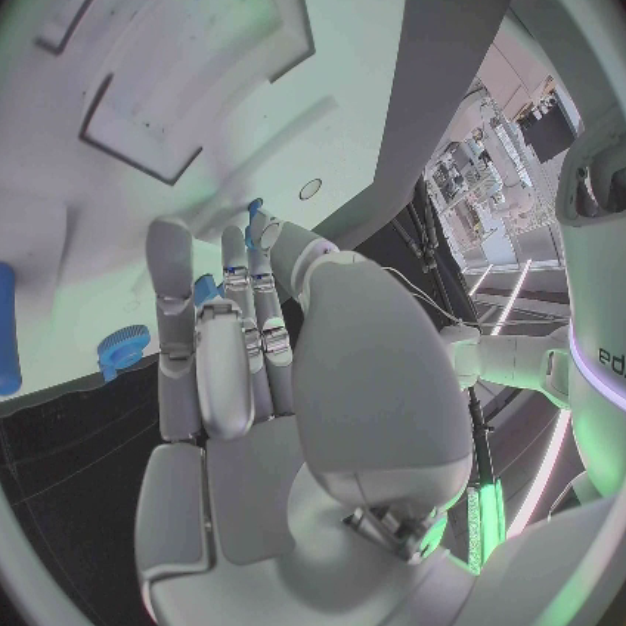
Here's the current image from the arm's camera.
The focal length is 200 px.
Q: Depth difference? the surface at x=328, y=211 vs. the surface at x=136, y=263. Give it in m. Answer in JSON.
A: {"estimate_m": 0.137}
Q: Depth difference? the surface at x=296, y=177 vs. the surface at x=275, y=142. Give it in m. Answer in JSON.
A: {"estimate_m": 0.040}
Q: In terms of distance from the camera, does the surface at x=247, y=194 exceed the surface at x=239, y=146? Answer in JSON.
A: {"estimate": true}
Q: Depth of the surface at x=282, y=142 from the viewer? Give it in m. Answer in JSON.
A: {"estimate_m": 0.095}
Q: How far is the surface at x=247, y=194 to the surface at x=239, y=146? Give it in m. Answer in JSON.
A: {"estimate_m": 0.036}
Q: For the log: distance between the surface at x=136, y=263 and the surface at x=275, y=142? Give it in m. Answer in JSON.
A: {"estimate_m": 0.108}
